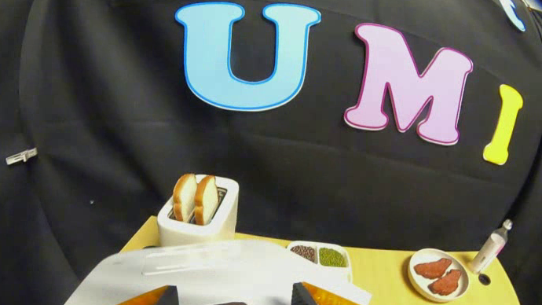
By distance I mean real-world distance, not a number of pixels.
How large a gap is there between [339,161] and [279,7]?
435mm

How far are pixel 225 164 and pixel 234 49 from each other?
31.3 cm

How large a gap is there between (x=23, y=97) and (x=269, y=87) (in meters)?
0.69

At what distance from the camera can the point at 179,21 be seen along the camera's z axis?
0.49 meters

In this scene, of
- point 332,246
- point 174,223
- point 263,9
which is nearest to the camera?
point 174,223

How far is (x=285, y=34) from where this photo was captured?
51.1 cm

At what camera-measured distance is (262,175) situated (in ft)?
2.02

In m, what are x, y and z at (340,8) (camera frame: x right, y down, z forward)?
(0.178, -0.386, 0.484)

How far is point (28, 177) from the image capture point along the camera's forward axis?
18.84 inches

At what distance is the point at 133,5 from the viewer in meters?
0.47

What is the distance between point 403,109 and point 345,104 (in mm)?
152

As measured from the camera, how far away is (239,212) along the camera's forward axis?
0.65 meters

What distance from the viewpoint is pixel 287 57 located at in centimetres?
52.8

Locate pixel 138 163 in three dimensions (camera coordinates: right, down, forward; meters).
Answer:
(-0.346, 0.025, 0.595)

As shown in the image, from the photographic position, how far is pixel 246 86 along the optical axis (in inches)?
21.60

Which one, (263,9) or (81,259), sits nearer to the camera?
(263,9)

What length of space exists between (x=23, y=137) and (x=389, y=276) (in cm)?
108.9

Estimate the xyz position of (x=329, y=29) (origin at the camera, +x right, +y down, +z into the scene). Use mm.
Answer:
(145, -321, 505)

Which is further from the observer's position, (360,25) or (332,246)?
(332,246)

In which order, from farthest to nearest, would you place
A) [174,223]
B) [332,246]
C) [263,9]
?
1. [332,246]
2. [263,9]
3. [174,223]

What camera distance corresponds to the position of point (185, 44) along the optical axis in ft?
1.69

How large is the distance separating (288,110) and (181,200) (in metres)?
0.32

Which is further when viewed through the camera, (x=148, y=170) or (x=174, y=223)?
(x=148, y=170)
